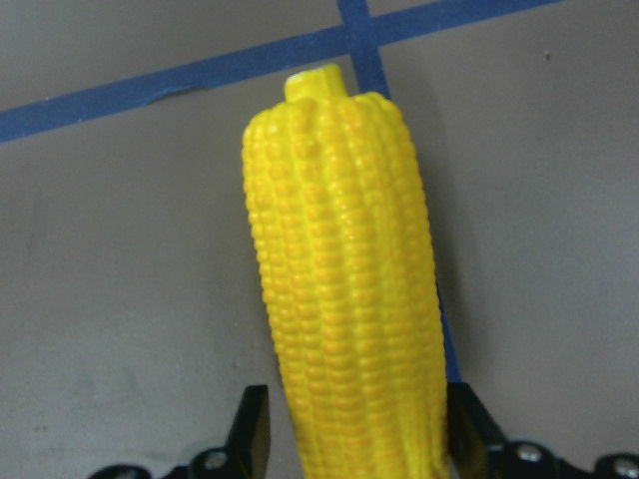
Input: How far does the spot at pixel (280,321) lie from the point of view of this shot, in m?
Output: approximately 0.132 meters
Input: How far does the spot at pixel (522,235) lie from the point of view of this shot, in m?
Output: approximately 0.166 meters
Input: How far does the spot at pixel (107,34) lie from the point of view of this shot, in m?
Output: approximately 0.151 meters
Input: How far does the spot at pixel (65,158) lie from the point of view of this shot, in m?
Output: approximately 0.154 meters
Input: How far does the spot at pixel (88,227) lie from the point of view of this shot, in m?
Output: approximately 0.157 meters
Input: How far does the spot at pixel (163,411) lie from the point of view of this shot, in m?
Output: approximately 0.164 meters
